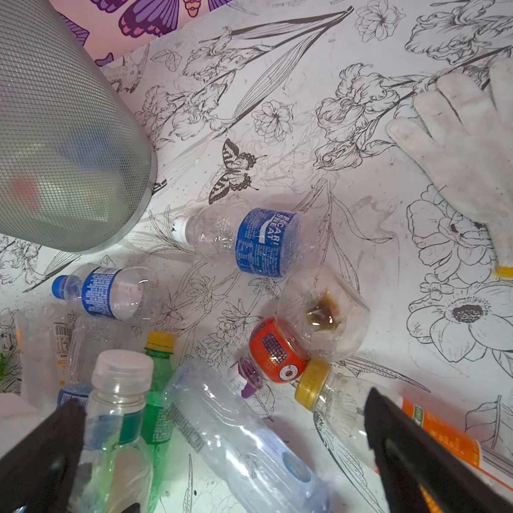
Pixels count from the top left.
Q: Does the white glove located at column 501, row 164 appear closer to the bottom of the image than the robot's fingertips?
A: no
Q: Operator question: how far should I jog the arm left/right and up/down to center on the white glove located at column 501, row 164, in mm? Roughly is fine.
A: 267 right; 33 up
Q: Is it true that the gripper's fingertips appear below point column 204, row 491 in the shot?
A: no
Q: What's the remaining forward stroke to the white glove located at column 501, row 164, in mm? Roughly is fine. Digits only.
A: 225
